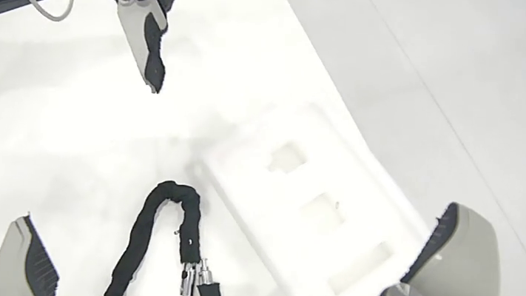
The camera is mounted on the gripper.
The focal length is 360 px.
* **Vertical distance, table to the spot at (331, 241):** 2.7 cm
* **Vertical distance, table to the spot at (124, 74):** 0.0 cm
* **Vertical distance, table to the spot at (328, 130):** 3.3 cm
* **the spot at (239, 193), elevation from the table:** 3.5 cm
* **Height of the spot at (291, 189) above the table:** 2.9 cm
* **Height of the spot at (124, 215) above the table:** 0.0 cm
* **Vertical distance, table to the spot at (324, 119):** 3.3 cm
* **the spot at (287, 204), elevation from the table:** 2.9 cm
